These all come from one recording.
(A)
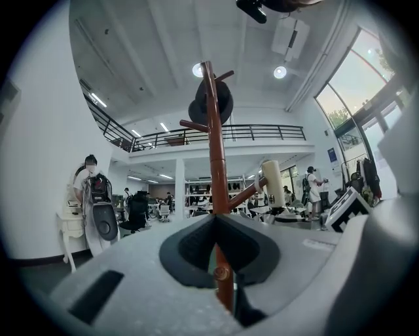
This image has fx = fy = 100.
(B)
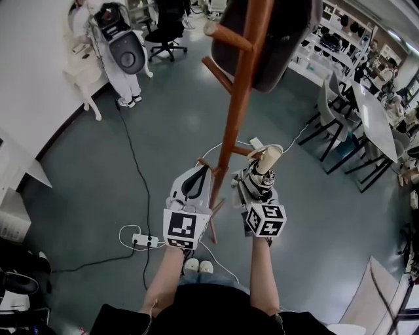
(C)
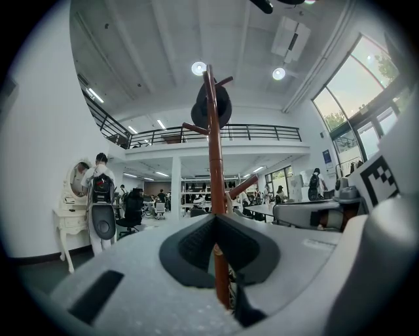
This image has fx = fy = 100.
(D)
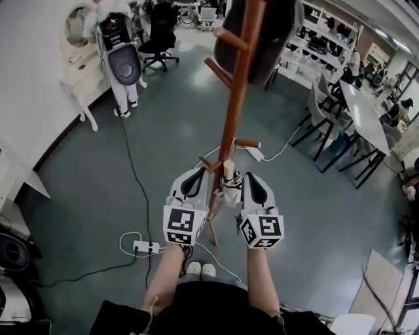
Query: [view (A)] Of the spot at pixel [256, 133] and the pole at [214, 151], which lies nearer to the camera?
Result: That's the pole at [214, 151].
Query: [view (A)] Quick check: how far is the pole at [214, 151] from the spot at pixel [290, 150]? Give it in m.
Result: Roughly 4.18 metres.
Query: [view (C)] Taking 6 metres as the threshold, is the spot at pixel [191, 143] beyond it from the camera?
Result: No.
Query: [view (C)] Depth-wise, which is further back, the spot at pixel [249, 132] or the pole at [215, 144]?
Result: The spot at pixel [249, 132] is further.
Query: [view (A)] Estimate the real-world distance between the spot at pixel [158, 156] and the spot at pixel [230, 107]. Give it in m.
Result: Around 3.58 metres, point to point.
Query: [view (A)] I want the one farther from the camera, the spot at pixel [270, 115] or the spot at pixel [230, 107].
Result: The spot at pixel [270, 115] lies farther out.
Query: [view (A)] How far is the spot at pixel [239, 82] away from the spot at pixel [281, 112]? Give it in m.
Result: approx 2.45 metres
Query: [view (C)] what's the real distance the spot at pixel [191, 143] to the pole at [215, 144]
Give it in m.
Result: About 3.16 metres.
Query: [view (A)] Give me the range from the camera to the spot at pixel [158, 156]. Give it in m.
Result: Close to 3.27 metres.
